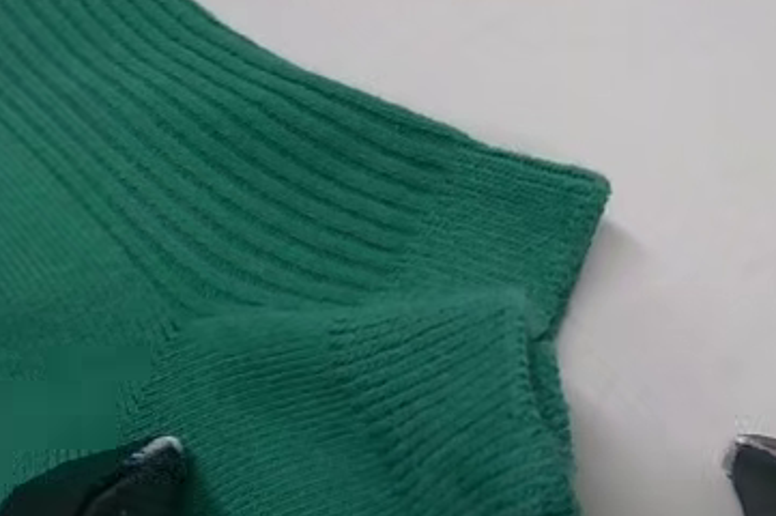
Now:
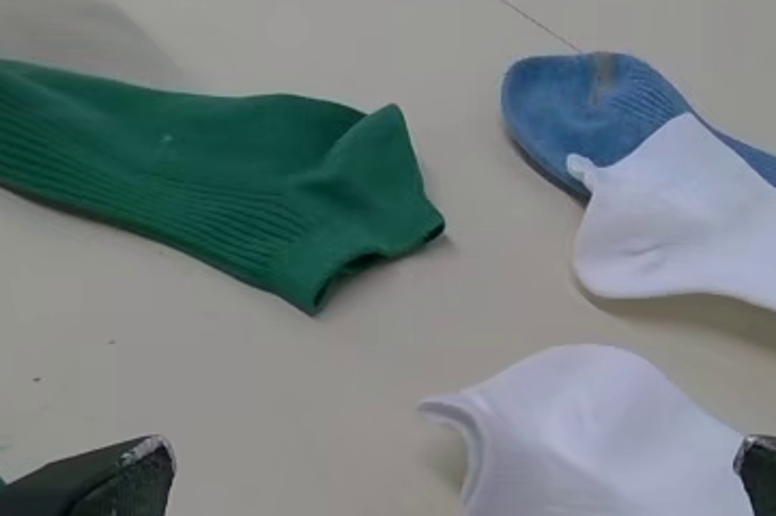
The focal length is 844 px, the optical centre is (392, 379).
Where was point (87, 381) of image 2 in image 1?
out of view
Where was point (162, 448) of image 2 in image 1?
on the gripper
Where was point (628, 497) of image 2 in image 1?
out of view
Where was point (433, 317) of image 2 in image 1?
out of view
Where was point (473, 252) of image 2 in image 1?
out of view
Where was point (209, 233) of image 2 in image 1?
out of view
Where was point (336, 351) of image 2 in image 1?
out of view
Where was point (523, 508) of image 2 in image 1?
out of view
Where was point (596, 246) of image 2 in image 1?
out of view
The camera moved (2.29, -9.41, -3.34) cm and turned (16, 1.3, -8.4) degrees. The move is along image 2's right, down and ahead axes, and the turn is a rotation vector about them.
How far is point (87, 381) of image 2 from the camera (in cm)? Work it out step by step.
Same point in image 1: out of view, so can't triangulate
Estimated depth ≈ 23.4 cm
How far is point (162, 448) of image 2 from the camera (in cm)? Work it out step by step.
Same point in image 1: it moves with the camera, so can't triangulate
Estimated depth ≈ 9.8 cm
